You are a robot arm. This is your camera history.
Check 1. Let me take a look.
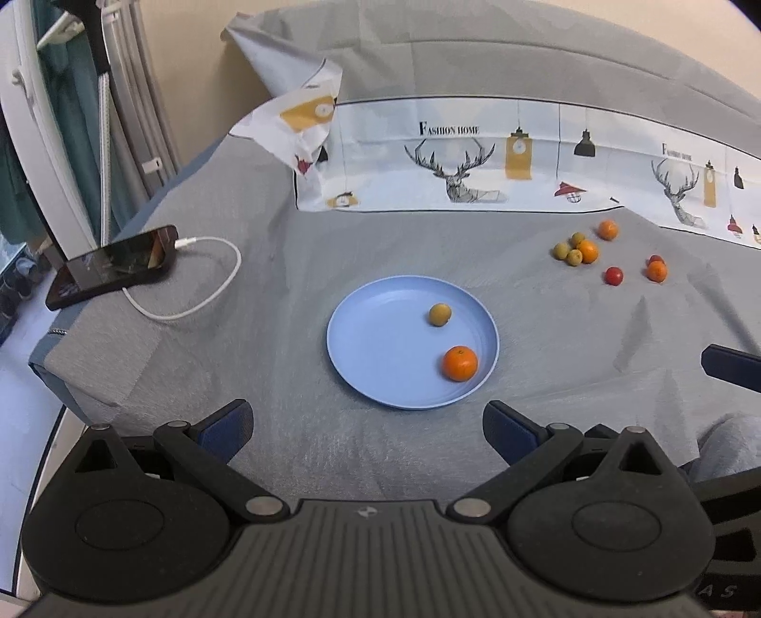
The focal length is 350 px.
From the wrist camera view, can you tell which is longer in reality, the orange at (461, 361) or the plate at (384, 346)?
plate
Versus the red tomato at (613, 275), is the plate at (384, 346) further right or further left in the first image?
left
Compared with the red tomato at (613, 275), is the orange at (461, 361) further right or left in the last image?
left
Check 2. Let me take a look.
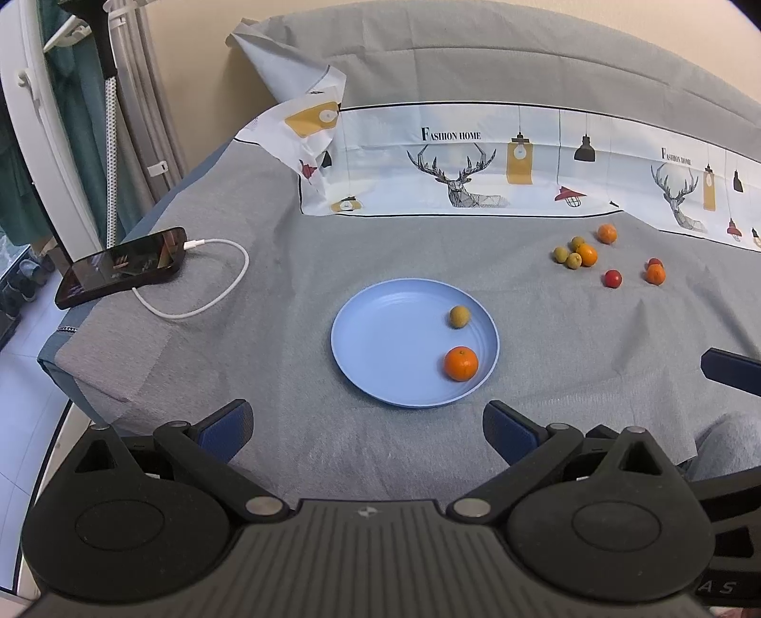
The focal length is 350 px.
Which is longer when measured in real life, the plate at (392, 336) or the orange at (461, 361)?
plate
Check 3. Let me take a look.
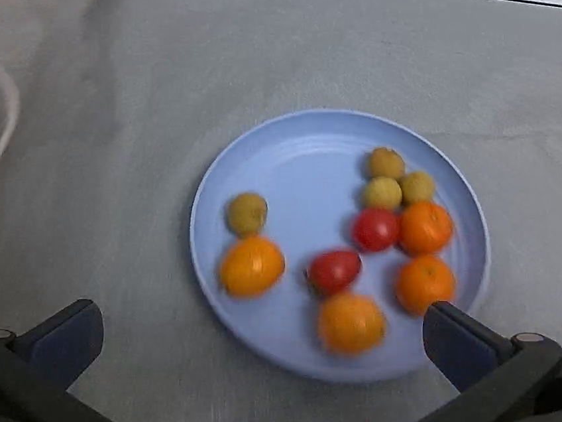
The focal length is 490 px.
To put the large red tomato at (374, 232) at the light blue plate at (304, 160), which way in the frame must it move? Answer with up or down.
up
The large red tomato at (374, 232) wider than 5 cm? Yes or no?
No.
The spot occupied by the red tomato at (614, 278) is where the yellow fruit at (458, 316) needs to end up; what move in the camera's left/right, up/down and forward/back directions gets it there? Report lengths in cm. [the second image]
27.6 to the right; 6.1 up; 3.7 forward
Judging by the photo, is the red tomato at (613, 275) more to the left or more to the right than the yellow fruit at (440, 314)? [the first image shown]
right
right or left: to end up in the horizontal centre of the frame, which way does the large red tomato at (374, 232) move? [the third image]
left
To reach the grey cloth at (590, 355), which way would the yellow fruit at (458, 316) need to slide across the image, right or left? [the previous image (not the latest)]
right
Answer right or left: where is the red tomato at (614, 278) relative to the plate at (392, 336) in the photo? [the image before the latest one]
right
